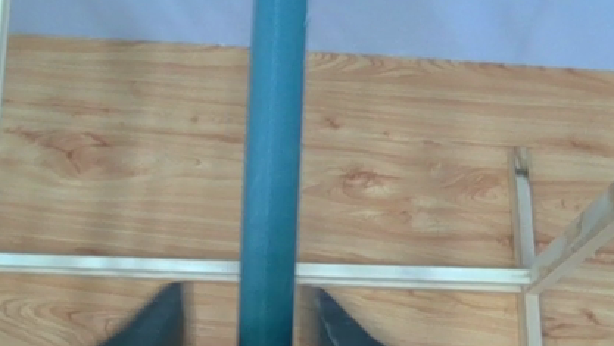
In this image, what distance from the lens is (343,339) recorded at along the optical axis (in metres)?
0.103

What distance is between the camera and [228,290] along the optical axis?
61.2cm

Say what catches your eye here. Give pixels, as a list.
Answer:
- teal hanger (276,167)

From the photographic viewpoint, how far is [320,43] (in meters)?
0.708

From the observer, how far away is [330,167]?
663mm

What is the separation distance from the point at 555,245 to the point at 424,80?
0.261 m

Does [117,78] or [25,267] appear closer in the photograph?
[25,267]

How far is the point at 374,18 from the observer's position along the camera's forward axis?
2.165 ft

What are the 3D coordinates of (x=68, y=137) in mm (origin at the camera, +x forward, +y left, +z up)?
(693, 268, 39)

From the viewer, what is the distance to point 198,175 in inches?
26.21

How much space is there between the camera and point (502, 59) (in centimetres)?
69.7

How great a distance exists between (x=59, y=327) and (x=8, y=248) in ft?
0.358

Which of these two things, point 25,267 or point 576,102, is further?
point 576,102

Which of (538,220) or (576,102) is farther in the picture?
(576,102)

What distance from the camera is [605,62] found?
0.681 meters

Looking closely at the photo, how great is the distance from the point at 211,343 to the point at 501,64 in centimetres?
42.0

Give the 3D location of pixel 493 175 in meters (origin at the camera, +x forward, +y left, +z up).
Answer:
(0.650, -0.184, -0.004)

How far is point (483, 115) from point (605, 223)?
0.934 feet
